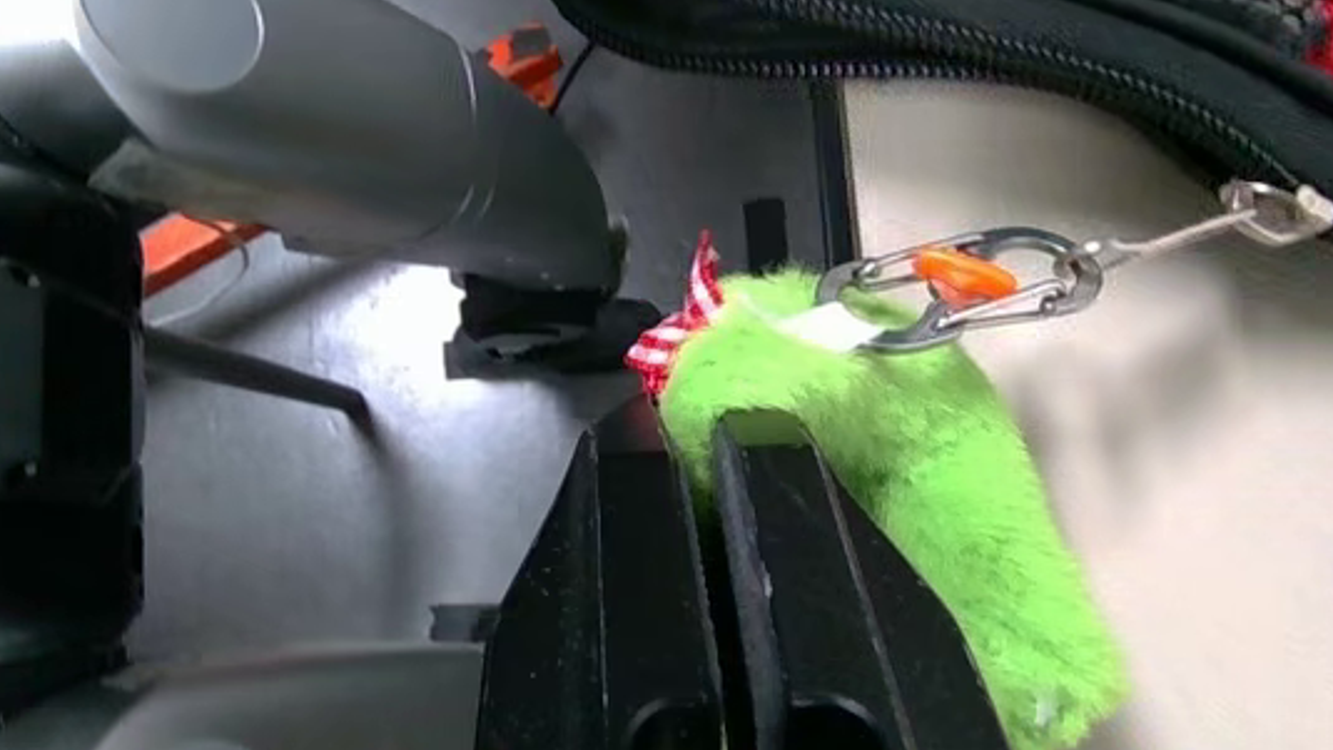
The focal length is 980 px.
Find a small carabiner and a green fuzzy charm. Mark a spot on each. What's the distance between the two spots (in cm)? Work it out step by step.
Small carabiner: pixel (953, 272), depth: about 11.5 cm
Green fuzzy charm: pixel (938, 489), depth: about 9.9 cm
Difference in the image plane: about 2.4 cm
Depth difference = 11.5 - 9.9 = 1.6 cm
Distance = sqrt(difference in the image plane^2 + depth difference^2) = sqrt(2.4^2 + 1.6^2) = 2.9 cm
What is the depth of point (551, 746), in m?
0.060
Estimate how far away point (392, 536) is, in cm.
89.8
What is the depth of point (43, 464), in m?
0.232
